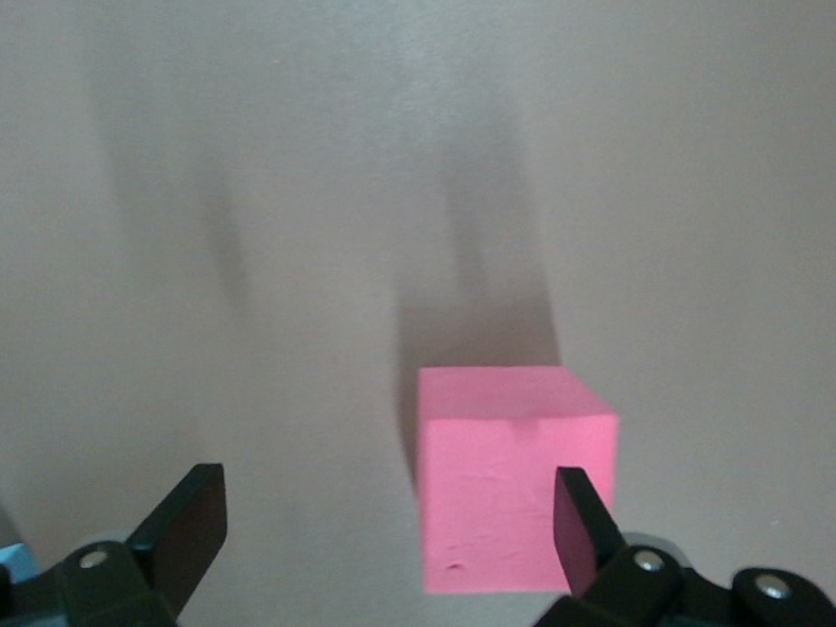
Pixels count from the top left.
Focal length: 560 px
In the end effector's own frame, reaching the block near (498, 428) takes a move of 33mm to the right, 17mm up and 11mm forward.
